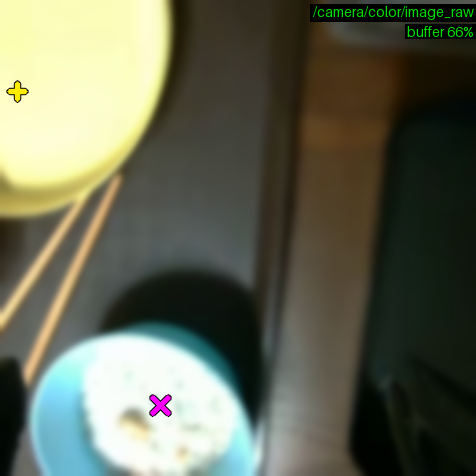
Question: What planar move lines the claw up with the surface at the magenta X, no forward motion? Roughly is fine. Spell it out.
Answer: left two centimetres; down thirteen centimetres

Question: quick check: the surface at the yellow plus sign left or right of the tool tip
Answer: left

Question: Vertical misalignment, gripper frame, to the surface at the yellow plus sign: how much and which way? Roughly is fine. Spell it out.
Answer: up four centimetres

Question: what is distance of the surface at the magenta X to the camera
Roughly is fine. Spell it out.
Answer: twenty-five centimetres

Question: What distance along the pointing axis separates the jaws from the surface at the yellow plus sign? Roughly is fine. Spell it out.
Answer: nineteen centimetres

